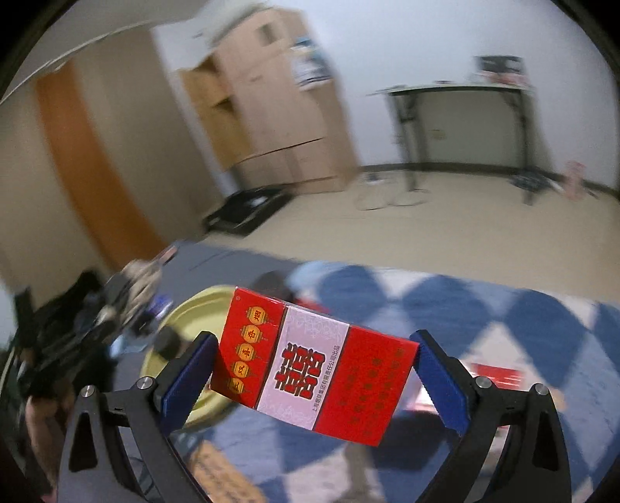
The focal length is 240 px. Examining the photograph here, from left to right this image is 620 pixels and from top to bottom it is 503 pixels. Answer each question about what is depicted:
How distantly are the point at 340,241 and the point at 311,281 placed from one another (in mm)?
996

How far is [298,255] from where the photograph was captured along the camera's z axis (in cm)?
149.0

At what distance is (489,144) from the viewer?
4.353 feet

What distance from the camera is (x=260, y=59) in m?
1.355

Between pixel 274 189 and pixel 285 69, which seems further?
pixel 274 189

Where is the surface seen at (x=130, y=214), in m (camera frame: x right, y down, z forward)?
(-1.336, -0.377, 1.453)

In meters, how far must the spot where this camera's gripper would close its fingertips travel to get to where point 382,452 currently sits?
0.210

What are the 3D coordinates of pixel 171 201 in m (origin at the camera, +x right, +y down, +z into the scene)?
(-1.176, -0.551, 1.812)

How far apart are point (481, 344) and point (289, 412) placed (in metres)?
0.278

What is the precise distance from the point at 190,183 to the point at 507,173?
271.3 cm

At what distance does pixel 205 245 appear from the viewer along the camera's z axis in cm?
86.9

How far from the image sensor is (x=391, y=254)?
4.011ft

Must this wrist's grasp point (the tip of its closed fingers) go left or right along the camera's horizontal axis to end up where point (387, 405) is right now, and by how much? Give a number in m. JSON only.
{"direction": "right", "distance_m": 0.034}

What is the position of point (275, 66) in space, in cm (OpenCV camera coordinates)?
(-24.5, -148.5, 136.6)

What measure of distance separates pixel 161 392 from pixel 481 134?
2.135 meters

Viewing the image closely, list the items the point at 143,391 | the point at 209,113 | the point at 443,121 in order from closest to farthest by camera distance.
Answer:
the point at 143,391
the point at 443,121
the point at 209,113

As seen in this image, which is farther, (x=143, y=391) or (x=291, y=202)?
(x=291, y=202)

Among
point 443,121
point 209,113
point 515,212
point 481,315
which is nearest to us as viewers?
point 481,315

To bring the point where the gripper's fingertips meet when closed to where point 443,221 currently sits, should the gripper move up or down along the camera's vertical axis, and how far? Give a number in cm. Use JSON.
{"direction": "up", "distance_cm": 29.5}

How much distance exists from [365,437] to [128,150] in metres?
2.230

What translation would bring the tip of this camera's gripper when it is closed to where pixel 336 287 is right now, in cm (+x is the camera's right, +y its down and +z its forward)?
(5.0, 0.4, 31.3)

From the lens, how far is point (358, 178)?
2066mm

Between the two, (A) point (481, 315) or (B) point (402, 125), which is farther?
(B) point (402, 125)

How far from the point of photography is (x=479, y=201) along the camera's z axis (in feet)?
4.188

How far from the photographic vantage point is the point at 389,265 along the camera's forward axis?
1.166m

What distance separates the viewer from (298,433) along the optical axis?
26.4 centimetres

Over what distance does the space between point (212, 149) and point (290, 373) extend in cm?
242.3
